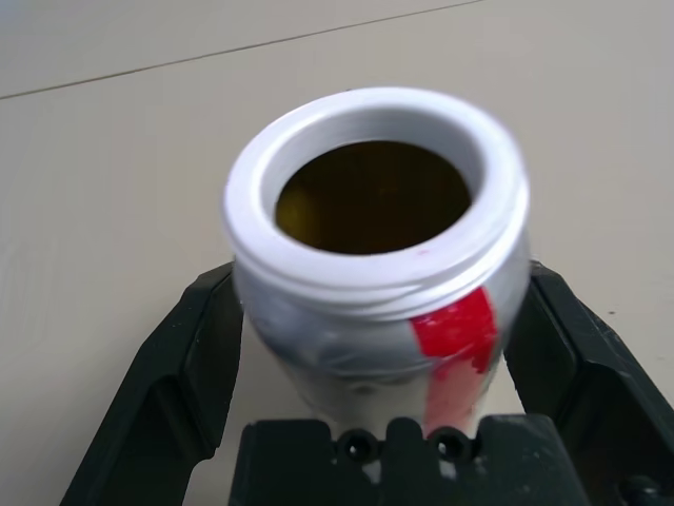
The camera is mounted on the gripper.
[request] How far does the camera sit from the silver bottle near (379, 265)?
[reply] The silver bottle near (379, 265) sits about 6.8 cm away.
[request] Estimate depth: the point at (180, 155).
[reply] Roughly 25.5 cm.
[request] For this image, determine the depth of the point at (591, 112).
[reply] Roughly 23.1 cm.
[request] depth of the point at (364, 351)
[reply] Roughly 7.4 cm from the viewpoint.
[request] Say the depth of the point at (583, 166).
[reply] Looks like 21.2 cm.
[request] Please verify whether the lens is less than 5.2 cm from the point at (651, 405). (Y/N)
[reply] N
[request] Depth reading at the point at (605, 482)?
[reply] Approximately 7.1 cm.
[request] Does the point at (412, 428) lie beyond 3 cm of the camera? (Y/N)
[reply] Y
